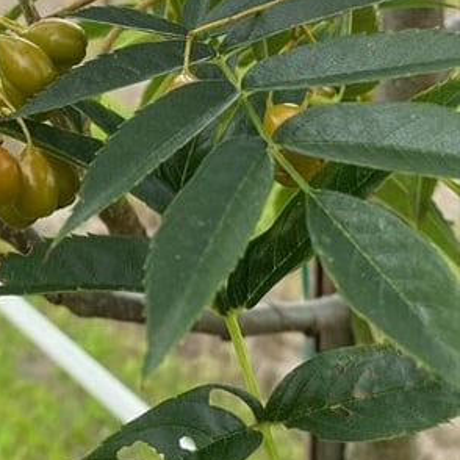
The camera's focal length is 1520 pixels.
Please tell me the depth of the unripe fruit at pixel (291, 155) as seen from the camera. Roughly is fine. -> 18 inches
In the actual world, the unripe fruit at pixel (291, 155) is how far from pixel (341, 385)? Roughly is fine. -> 3 inches
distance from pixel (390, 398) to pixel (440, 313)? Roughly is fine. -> 4 inches
